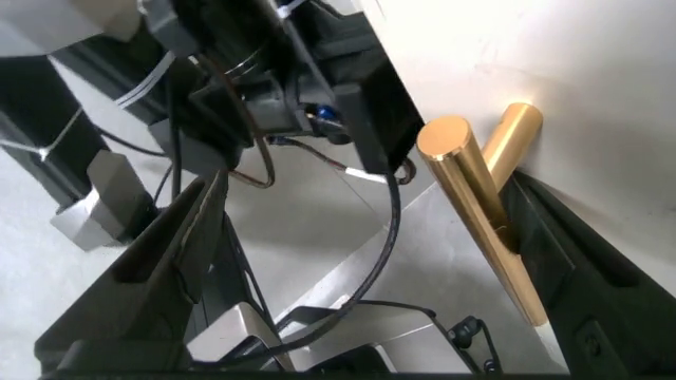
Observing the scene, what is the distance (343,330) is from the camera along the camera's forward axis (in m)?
0.734

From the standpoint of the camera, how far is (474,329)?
0.679 metres

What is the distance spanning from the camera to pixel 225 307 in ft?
1.793

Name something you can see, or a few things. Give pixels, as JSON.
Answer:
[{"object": "handle", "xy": [481, 211]}]

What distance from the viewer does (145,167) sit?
0.689 meters

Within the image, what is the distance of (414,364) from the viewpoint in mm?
643
